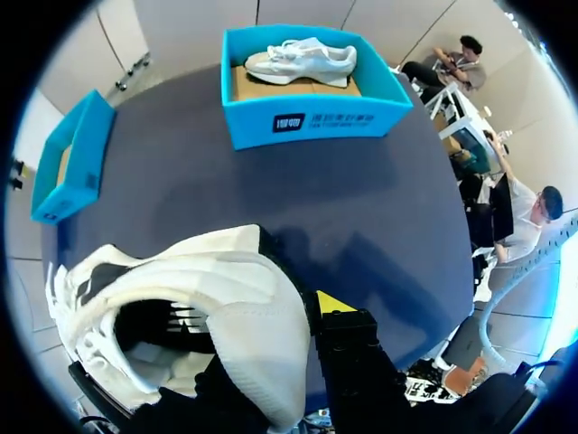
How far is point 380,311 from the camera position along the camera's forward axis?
37.3 centimetres

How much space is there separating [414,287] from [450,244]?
7.73 inches

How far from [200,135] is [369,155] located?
1.302 feet

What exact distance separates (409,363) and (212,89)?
930 millimetres

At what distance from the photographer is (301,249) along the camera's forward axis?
359 mm

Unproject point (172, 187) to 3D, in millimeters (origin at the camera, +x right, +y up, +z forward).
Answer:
(-267, 72, 323)

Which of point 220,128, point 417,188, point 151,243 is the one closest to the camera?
point 151,243

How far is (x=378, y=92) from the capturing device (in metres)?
0.37

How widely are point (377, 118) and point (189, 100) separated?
1.499 ft

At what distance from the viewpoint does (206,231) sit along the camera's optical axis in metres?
0.33

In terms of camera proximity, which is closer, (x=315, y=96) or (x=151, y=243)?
(x=315, y=96)

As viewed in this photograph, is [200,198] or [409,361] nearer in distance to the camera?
[200,198]

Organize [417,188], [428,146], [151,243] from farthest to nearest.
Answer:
[428,146]
[417,188]
[151,243]

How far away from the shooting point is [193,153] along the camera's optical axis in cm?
34.0

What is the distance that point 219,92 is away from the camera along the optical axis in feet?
1.20

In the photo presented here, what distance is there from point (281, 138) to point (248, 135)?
2.81 inches

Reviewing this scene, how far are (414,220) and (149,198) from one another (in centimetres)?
62.1

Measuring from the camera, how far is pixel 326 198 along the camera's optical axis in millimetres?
382

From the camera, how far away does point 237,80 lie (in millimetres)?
371

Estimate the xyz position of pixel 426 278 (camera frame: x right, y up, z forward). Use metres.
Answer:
(0.331, -0.147, 0.409)

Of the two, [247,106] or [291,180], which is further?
[291,180]

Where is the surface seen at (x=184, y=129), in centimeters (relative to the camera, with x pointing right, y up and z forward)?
(-26.9, 21.4, 34.0)

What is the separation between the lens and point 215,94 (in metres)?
0.36
